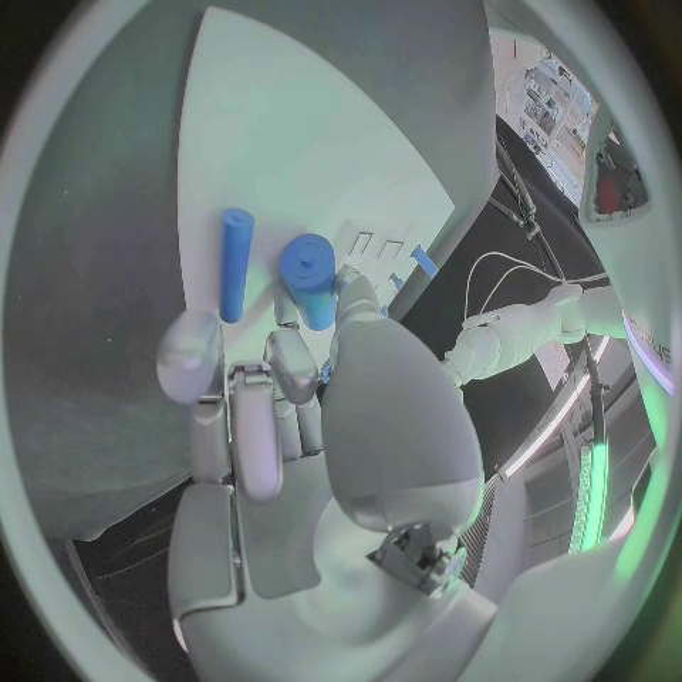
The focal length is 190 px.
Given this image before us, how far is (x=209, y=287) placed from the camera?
91 mm

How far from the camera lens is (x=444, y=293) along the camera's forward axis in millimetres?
697

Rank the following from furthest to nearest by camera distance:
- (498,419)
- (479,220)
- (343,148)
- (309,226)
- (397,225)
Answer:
(498,419), (479,220), (397,225), (309,226), (343,148)

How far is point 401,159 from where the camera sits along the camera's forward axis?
0.116 meters

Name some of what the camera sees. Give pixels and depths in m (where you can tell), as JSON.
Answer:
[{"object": "thin blue rod", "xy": [235, 263], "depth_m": 0.078}, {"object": "short blue cylinder", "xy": [307, 274]}]

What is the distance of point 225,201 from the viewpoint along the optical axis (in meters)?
0.068

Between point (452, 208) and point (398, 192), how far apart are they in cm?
20.4

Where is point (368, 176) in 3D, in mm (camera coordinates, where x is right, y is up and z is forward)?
(24, 90, 112)

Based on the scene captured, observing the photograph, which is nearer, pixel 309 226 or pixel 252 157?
pixel 252 157

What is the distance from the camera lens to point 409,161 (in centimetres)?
12.2

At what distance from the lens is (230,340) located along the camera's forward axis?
5.20 inches

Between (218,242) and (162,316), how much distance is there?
47 millimetres

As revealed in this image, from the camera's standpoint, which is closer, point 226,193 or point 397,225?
point 226,193

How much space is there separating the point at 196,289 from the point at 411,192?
187 mm

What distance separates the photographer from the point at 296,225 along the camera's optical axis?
105 millimetres

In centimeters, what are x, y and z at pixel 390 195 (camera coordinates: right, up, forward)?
(4.7, 9.8, 13.9)

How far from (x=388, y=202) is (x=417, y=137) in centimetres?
5.1

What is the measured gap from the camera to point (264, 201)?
0.081 meters
